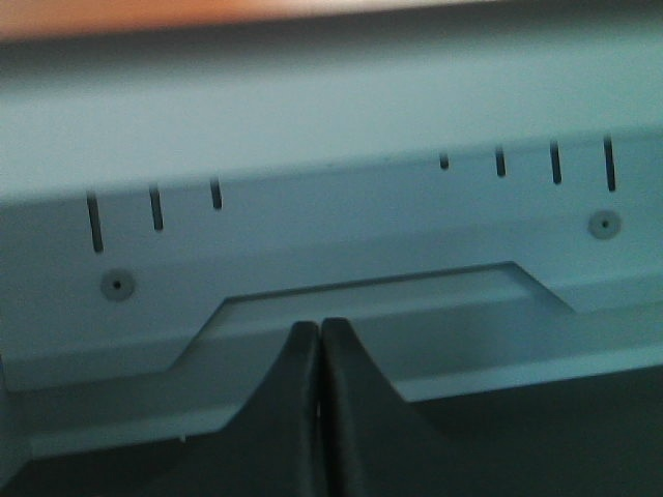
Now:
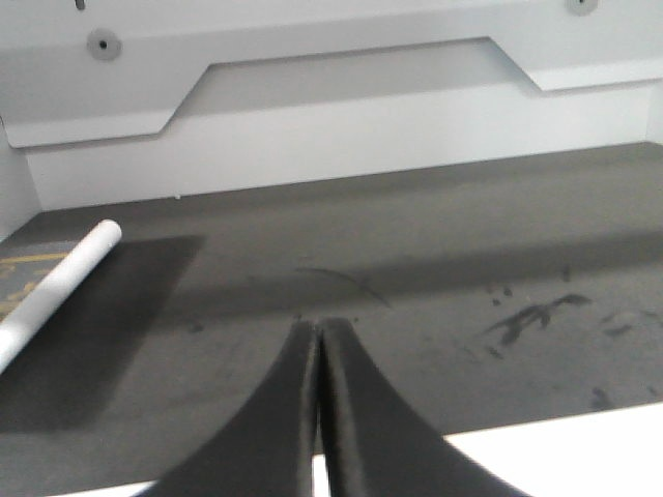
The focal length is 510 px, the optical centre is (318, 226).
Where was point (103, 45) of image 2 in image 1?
[116, 285]
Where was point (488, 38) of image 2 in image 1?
[513, 264]
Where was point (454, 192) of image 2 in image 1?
[498, 442]
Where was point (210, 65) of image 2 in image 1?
[227, 299]
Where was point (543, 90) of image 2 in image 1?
[577, 312]
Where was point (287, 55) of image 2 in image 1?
[305, 286]
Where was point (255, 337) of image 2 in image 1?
out of view
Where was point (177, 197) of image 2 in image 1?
[182, 439]
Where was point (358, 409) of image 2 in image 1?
on the gripper
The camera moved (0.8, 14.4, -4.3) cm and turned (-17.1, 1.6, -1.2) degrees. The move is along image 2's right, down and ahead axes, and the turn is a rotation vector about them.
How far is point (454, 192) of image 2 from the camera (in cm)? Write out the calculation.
In image 1: (498, 442)
Lens distortion: small
Without the rotation = (498, 442) rotated by (17.1, -1.6, 1.2) degrees = (467, 280)
Parallax in y = 280 - 192 = 88 px
Pixels from centre = 280 - 226 = 54 px
Depth = (focal length * move down - pixels from centre * move ahead) / parallax = (510 * 14.4 - 54 * (-4.3)) / 88 = (7344 - (-232.2)) / 88 = 7576.2 / 88 = 86.1 cm
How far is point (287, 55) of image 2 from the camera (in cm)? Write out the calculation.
In image 1: (305, 286)
Lens distortion: small
Without the rotation = (305, 286) rotated by (17.1, -1.6, 1.2) degrees = (291, 132)
Parallax in y = 132 - 55 = 77 px
Pixels from centre = 132 - 226 = -94 px
Depth = (focal length * move down - pixels from centre * move ahead) / parallax = (510 * 14.4 - (-94) * (-4.3)) / 77 = (7344 - 404.2) / 77 = 6939.8 / 77 = 90.1 cm
